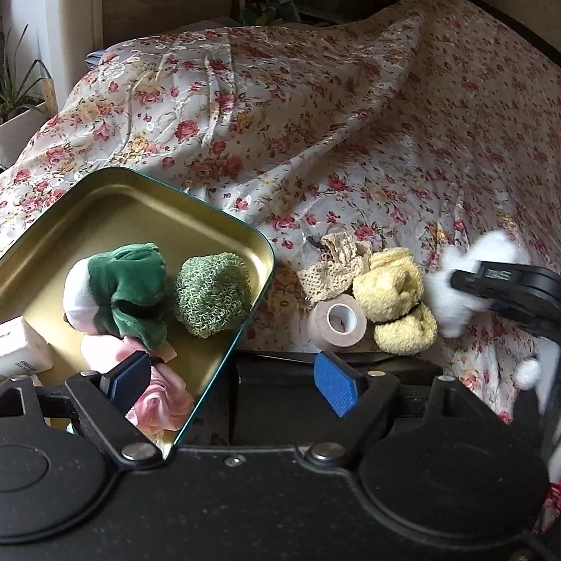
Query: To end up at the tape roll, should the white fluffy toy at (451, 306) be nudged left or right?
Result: left
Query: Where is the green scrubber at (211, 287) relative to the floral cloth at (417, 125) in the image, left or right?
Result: left
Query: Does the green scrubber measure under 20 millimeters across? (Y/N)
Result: N
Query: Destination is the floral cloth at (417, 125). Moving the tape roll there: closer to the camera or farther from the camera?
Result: farther
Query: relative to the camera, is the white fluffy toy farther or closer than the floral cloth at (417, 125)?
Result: closer
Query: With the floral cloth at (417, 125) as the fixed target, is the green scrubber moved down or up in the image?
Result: up
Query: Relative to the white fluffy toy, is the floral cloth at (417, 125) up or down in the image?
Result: up
